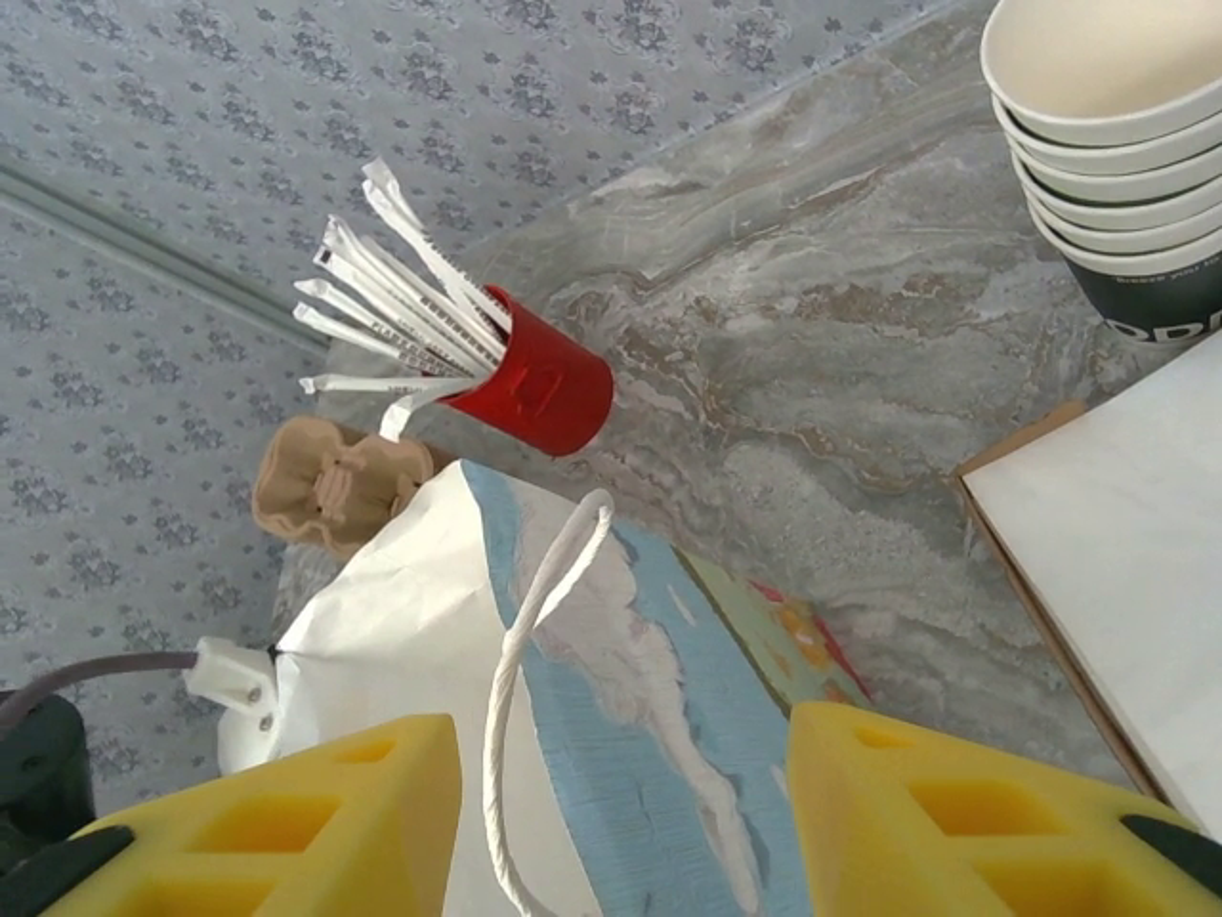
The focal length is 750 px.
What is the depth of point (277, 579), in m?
0.89
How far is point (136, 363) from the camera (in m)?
0.81
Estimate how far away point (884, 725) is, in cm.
8.3
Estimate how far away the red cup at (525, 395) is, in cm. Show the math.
True size ≈ 8.4 cm
Edge pixels: (508, 432), (557, 331)
Size in the image = sqrt((557 - 508)^2 + (432 - 331)^2) = 112 px
Depth = focal length * true size / size in the image = 750 * 8.4 / 112 = 56.2 cm
